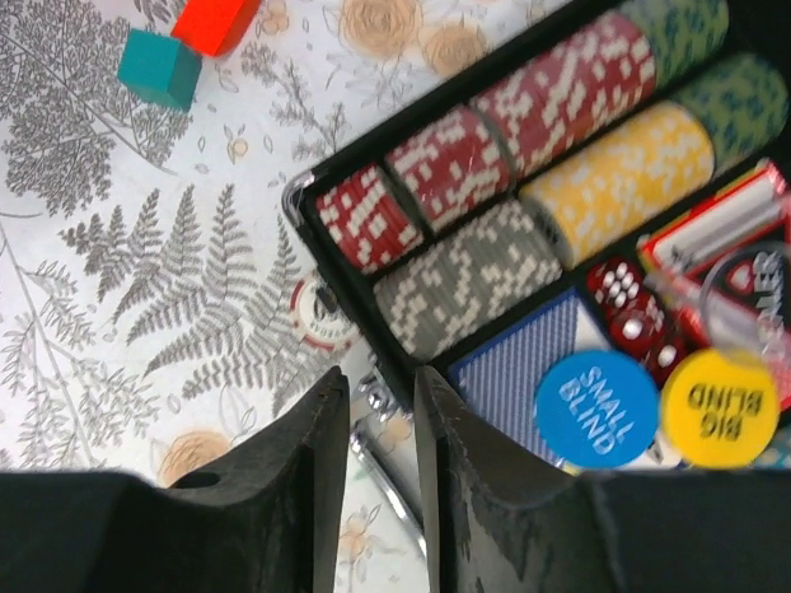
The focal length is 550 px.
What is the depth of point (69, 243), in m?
0.272
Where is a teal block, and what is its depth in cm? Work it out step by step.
Position in the image: (159, 62)
Endpoints: (150, 102), (168, 37)
Apparent size = sqrt((168 - 150)^2 + (102 - 37)^2) = 67 px
Real size: about 3.1 cm
Distance = focal length * real size / apparent size = 550 * 3.1 / 67 = 25.4 cm
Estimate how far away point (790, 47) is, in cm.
21.7
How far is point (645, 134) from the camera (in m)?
0.218
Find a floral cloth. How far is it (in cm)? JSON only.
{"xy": [76, 266], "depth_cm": 27.2}
